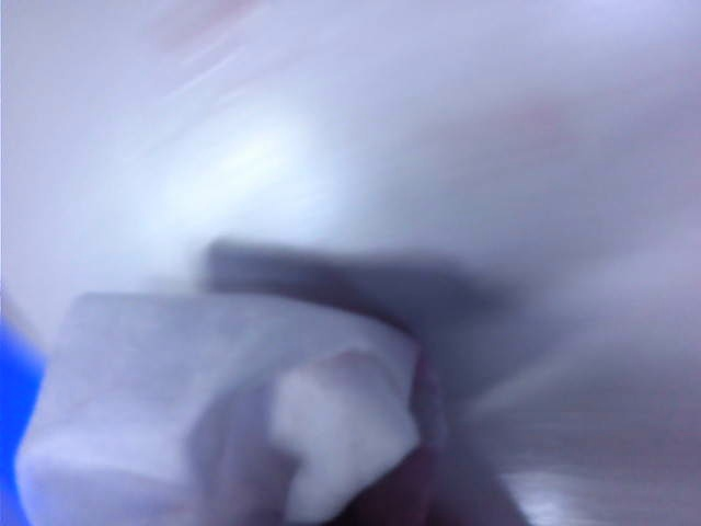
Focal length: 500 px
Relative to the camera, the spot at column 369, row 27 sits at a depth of 3.0 inches.
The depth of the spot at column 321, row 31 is 3.1 inches.
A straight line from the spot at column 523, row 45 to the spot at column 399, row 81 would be 0.7 inches long.
